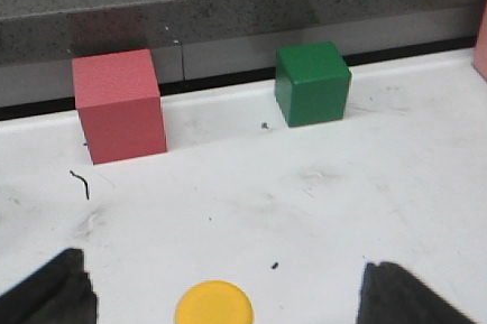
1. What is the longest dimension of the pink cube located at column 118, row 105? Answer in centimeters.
I'd put the pink cube located at column 118, row 105 at 8 cm.
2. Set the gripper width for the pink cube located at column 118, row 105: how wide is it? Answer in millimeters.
58 mm wide.
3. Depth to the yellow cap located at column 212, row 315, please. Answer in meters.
The yellow cap located at column 212, row 315 sits about 0.26 m away.
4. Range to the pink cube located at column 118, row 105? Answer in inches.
16 in or so.
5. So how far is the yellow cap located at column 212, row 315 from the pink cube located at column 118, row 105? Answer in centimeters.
Estimated: 19 cm.
